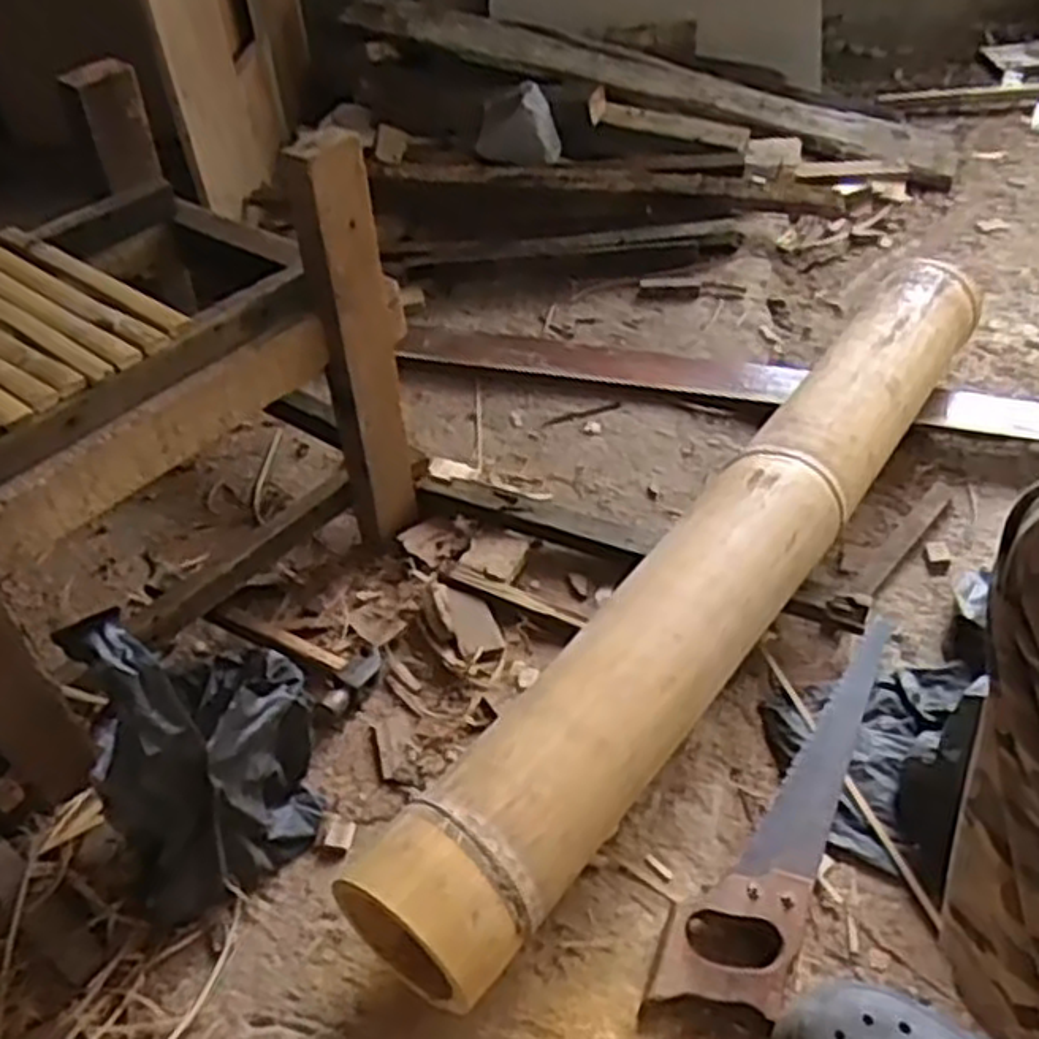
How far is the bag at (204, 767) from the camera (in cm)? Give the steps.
Edge pixels: (112, 608), (200, 917)
True size: about 23.4 cm
Size in the image = sqrt((200 - 112)^2 + (917 - 608)^2) = 321 px
Focal length: about 1000 px
Distance from the camera = focal length * true size / size in the image = 1000 * 23.4 / 321 = 72.9 cm
